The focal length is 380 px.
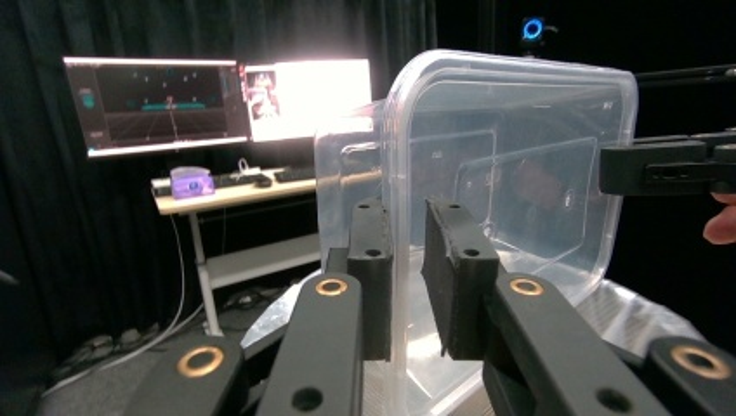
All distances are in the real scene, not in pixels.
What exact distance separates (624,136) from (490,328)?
253 millimetres

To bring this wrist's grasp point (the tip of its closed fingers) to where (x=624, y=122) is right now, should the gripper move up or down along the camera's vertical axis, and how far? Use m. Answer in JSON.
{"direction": "up", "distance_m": 0.067}

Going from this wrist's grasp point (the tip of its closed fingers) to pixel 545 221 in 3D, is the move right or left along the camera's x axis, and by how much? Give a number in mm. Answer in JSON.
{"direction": "right", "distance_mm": 118}

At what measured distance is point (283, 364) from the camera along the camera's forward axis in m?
0.053

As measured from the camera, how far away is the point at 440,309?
9.1cm

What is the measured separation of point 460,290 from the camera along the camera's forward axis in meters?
0.079

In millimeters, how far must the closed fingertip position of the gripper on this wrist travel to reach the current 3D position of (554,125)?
178

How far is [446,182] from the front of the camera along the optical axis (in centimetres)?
20.3

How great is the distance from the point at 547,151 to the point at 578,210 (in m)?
0.063

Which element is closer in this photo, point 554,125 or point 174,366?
point 174,366

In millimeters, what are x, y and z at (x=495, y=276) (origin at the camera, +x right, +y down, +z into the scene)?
(26, 14, 78)

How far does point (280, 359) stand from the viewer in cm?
5.4

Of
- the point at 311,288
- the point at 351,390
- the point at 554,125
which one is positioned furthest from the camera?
the point at 554,125

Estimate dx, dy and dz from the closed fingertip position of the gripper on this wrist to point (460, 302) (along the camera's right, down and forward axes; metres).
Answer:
(0.010, 0.012, -0.034)

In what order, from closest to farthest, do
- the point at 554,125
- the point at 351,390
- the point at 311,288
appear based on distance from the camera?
the point at 351,390 < the point at 311,288 < the point at 554,125

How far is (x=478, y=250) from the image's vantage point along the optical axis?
8.1 cm

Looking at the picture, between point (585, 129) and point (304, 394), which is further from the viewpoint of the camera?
point (585, 129)

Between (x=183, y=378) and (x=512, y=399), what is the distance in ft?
0.176

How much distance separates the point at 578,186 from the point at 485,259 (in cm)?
23.3

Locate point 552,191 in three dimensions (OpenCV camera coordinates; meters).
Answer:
(0.129, -0.012, 0.262)

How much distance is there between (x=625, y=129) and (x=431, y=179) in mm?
165

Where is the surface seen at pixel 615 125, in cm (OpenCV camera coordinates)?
(17.2, -5.8, 26.1)

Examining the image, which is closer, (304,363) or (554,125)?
(304,363)

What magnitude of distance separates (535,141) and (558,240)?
0.088 m

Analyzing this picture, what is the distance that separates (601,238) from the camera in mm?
285

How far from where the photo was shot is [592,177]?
0.272m

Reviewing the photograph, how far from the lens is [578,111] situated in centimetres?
24.6
